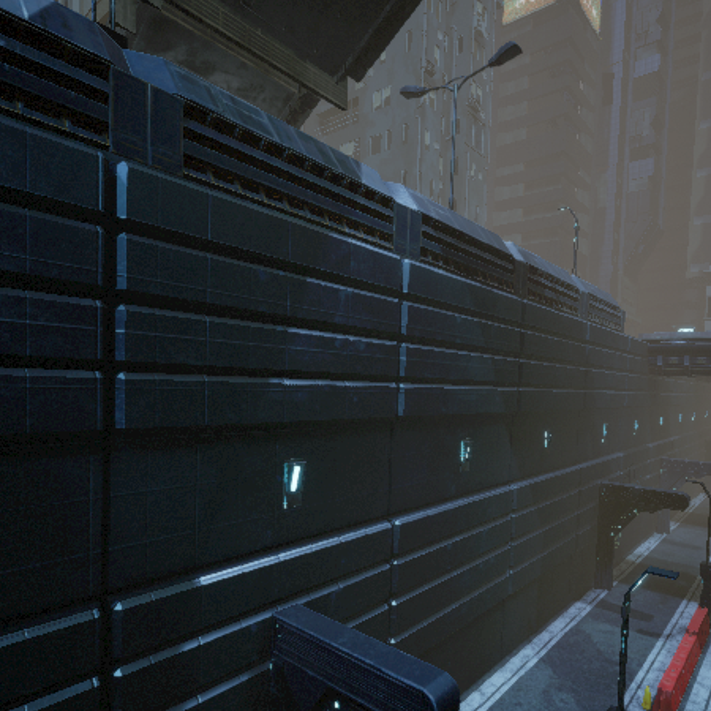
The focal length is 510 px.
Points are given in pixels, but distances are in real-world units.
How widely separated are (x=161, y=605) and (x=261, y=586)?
1733 mm

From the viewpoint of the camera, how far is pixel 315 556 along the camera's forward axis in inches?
375

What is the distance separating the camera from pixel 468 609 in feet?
44.2

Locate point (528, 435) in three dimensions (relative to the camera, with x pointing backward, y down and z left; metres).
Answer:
(-16.60, 2.76, -5.99)

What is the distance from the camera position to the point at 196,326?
8.01m

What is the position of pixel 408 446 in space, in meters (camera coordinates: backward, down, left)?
(-11.92, 2.21, -1.32)

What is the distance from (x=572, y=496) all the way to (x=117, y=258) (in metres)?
18.1

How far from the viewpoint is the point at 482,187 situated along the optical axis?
41.0 metres

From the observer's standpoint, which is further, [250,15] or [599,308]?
[599,308]

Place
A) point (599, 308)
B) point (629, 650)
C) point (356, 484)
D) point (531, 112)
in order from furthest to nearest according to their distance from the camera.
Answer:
point (531, 112), point (599, 308), point (629, 650), point (356, 484)

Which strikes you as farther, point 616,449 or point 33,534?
point 616,449

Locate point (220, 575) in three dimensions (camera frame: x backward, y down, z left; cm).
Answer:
(-817, 360, 215)

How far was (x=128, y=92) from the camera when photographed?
7910 mm

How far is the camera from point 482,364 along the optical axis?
13980 mm

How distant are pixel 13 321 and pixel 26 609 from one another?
3.53 m

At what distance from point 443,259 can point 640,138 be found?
2431 inches

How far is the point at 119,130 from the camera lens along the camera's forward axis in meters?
7.80

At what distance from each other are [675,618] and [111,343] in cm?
2218

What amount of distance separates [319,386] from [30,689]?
5893 millimetres

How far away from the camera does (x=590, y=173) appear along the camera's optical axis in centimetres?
6107

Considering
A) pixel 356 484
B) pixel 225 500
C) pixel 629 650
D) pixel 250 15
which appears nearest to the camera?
pixel 225 500

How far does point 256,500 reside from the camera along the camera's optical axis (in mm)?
8896

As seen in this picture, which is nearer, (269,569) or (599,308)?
(269,569)
